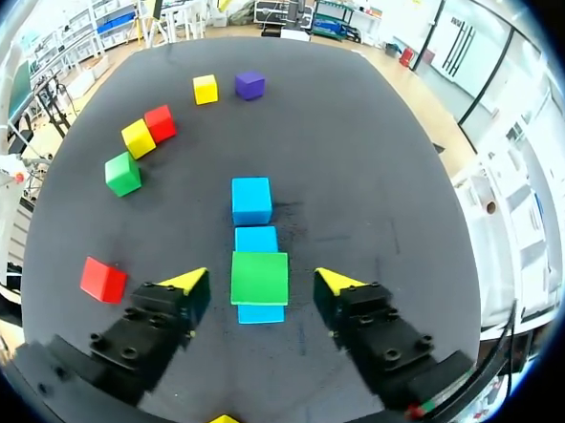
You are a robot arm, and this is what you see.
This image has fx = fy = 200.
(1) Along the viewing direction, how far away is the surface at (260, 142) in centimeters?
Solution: 21.6 cm
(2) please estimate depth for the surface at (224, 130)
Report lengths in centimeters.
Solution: 21.7 cm
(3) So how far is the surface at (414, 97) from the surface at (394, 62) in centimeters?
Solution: 143.5 cm
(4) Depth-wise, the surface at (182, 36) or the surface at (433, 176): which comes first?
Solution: the surface at (433, 176)
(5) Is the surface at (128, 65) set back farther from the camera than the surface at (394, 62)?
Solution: no
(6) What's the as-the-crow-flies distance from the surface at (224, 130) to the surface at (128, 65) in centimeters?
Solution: 40.5 cm
